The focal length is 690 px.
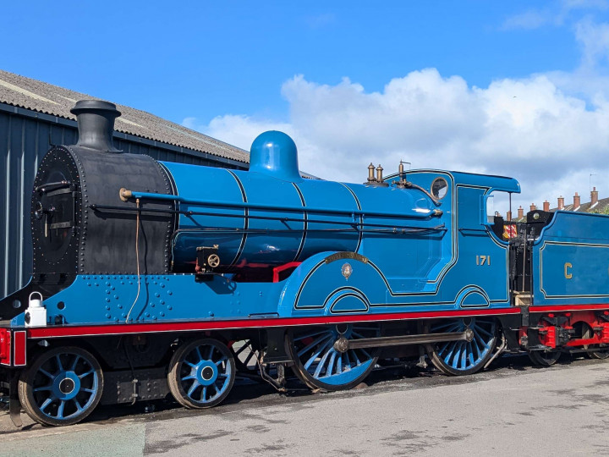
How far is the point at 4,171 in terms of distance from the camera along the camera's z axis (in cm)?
1155

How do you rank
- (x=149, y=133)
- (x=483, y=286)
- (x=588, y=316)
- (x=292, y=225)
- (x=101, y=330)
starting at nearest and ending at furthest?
(x=101, y=330)
(x=292, y=225)
(x=483, y=286)
(x=588, y=316)
(x=149, y=133)

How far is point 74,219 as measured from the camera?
23.8ft

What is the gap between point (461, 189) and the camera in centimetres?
1047

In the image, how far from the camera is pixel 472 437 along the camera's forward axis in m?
6.35

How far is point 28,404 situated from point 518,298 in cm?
776

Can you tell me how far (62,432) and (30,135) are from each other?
6.88m

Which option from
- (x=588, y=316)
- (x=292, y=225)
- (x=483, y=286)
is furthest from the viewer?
(x=588, y=316)

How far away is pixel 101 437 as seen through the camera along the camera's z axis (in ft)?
20.9

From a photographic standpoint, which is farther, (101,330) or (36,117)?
(36,117)

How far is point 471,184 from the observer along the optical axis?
10.6 m

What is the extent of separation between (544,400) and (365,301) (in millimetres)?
2506

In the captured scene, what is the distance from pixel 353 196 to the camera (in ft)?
31.8

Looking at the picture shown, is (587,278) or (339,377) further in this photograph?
(587,278)

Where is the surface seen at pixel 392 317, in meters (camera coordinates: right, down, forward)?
(1.19, 1.21, 9.34)

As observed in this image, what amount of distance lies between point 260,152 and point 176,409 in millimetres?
3543

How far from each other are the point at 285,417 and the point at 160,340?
1.63 meters

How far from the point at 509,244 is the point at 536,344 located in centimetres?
182

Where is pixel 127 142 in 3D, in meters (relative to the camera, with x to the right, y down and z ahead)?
(-3.59, -1.74, 13.93)

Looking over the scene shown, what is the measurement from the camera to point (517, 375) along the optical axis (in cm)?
1073

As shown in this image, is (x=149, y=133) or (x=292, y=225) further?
(x=149, y=133)

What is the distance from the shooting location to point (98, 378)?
23.3 ft

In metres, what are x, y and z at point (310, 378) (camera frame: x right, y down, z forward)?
(0.08, 1.92, 8.77)
